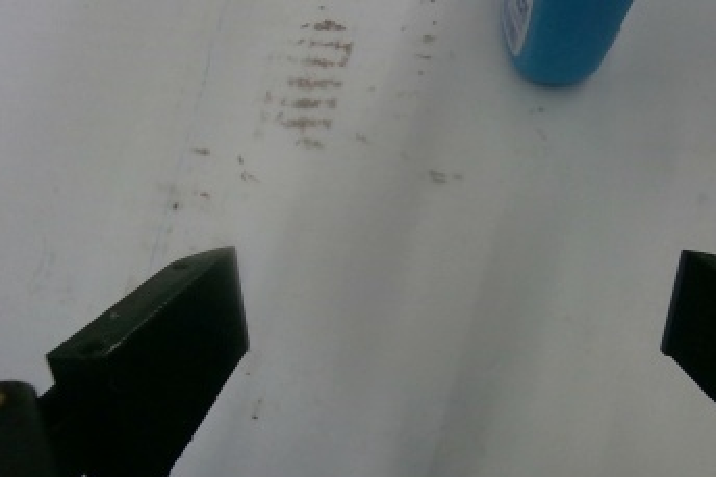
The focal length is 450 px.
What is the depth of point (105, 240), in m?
0.234
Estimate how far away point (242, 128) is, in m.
0.236
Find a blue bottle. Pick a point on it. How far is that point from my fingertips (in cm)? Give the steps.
Where the fingertips would meet: at (449, 276), depth ≈ 11.2 cm
Blue bottle: at (558, 32), depth ≈ 18.3 cm
Forward = object depth - fingertip depth = 18.3 - 11.2 = 7.1 cm
Right of the fingertips ≈ 5.2 cm
Down from the fingertips ≈ -9.5 cm
Total distance = √(forward² + right² + down²) = √(7.1² + 5.2² + (-9.5)²) = 12.9 cm
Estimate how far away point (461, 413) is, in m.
0.203
